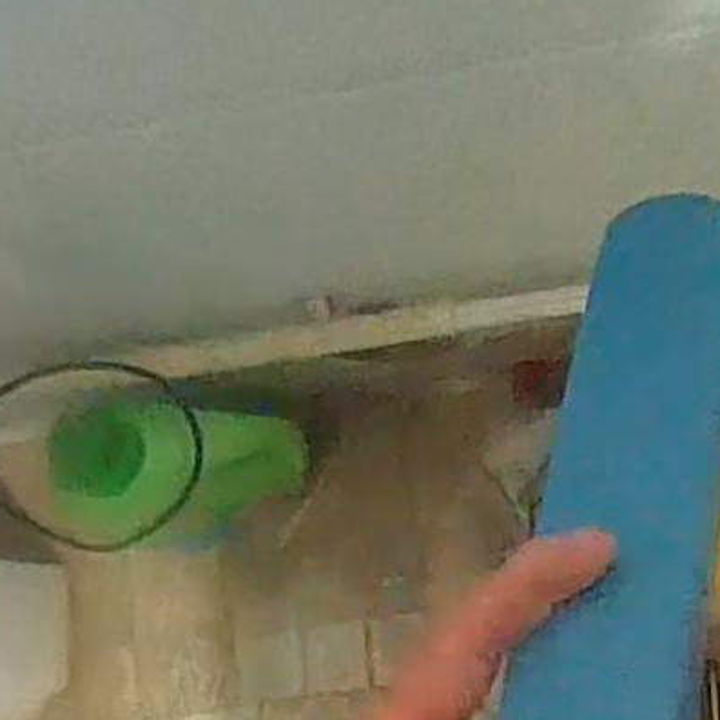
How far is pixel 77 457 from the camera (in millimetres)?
850

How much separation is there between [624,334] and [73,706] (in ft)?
3.175

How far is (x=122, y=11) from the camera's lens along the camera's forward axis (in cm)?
74.9

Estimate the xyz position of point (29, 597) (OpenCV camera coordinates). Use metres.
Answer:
(-0.325, 0.239, 1.152)

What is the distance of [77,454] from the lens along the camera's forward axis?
2.789ft

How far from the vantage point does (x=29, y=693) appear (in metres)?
1.150

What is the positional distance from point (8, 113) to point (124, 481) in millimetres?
272

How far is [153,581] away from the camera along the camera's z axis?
1137mm

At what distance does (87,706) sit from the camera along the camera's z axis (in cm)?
113.4

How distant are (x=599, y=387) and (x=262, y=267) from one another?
0.553 meters

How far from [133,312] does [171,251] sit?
5.1 centimetres

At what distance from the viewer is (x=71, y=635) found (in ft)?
3.773

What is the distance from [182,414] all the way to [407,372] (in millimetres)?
175

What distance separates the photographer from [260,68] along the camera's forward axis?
2.603 feet

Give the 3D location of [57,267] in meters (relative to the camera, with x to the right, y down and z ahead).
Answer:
(-0.194, -0.056, 0.786)

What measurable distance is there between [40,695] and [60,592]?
0.108 meters

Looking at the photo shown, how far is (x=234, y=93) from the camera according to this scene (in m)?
0.794

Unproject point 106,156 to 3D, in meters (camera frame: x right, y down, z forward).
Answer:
(-0.159, -0.125, 0.779)
